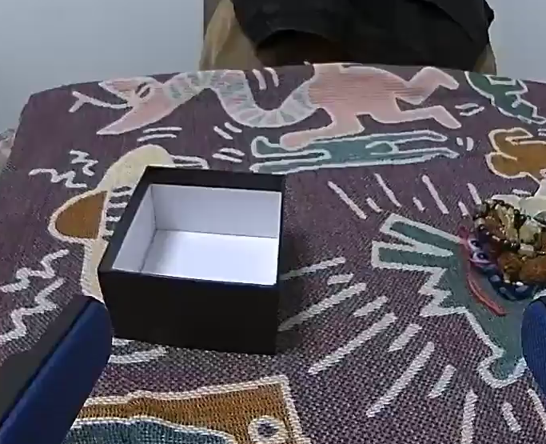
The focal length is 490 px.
The distance from the camera to the spot at (147, 42) is 1.709 m.
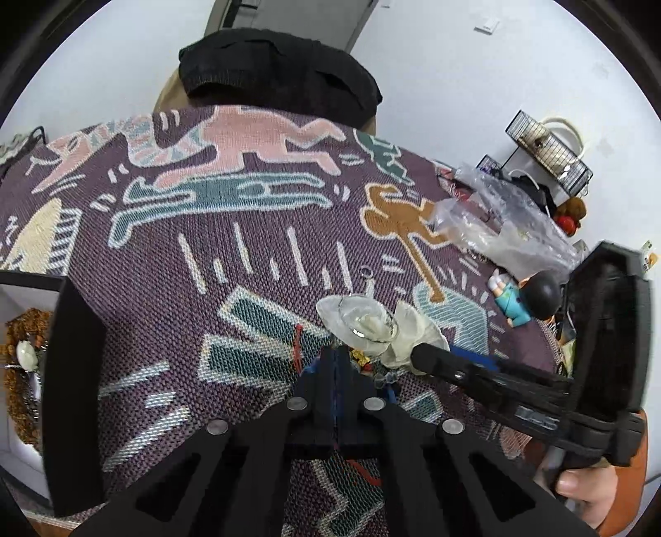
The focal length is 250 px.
The distance from the camera to the spot at (198, 322) is 0.147 m.
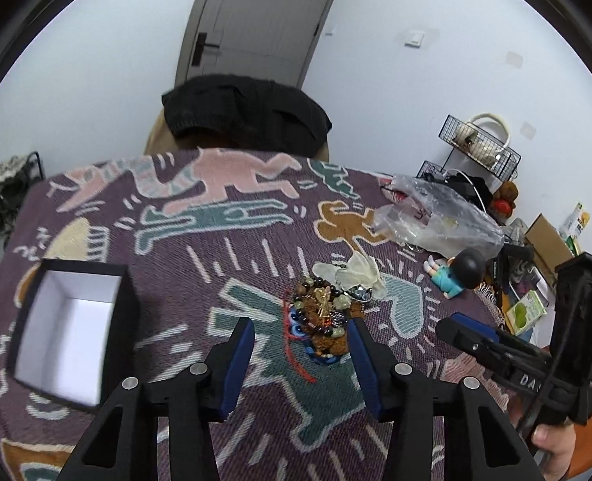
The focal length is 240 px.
The distance from the camera to the spot at (386, 274) is 0.326 m.
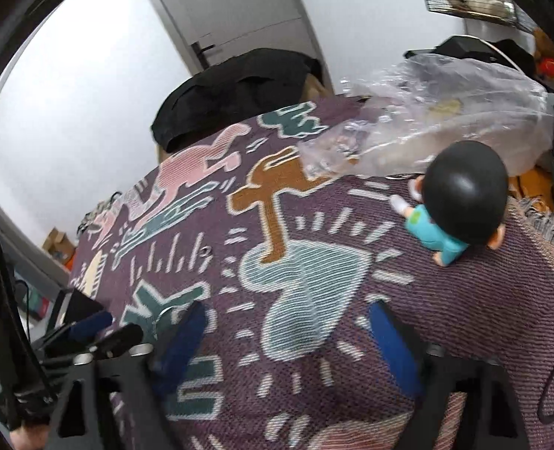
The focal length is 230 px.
The distance from the camera to the spot at (129, 96) is 1.191 m.
